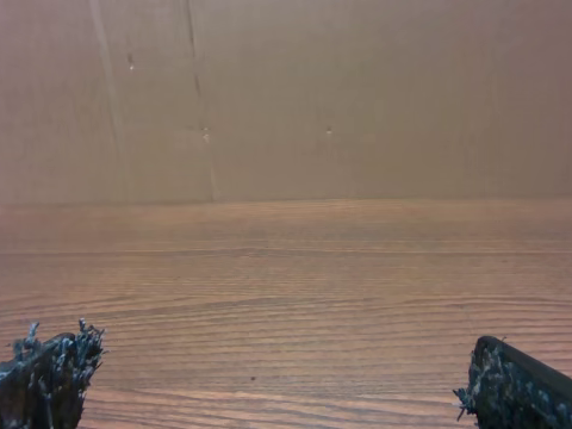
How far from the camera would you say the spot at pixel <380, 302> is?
It's 39.4 cm away.
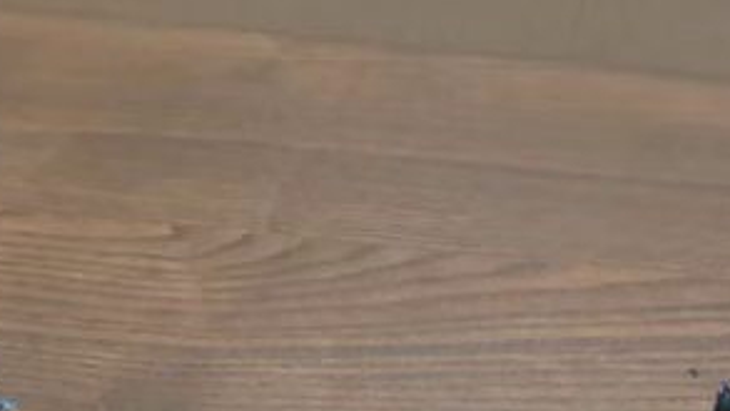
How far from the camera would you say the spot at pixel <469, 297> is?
It's 38.3 cm away.
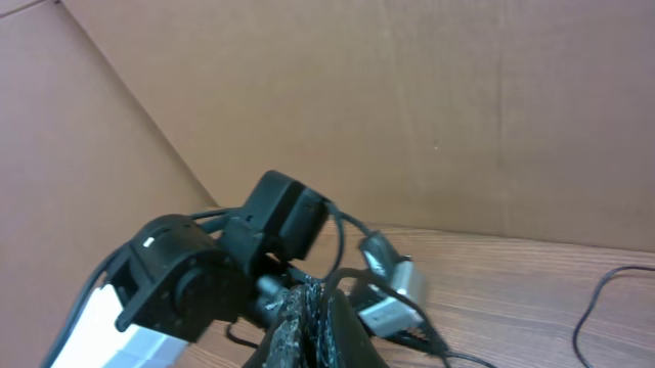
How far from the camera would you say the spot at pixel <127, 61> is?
It's 74.5 cm away.
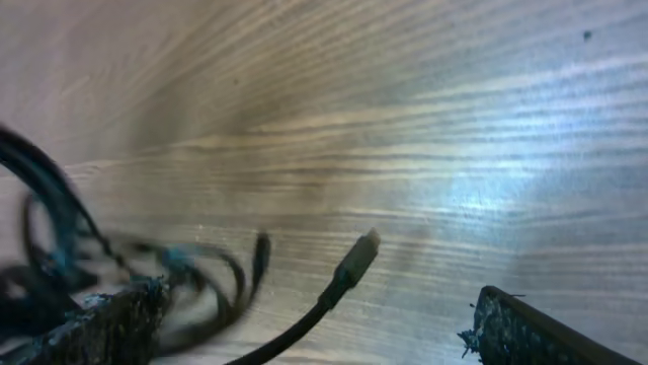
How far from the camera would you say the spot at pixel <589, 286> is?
It's 15.5 cm away.
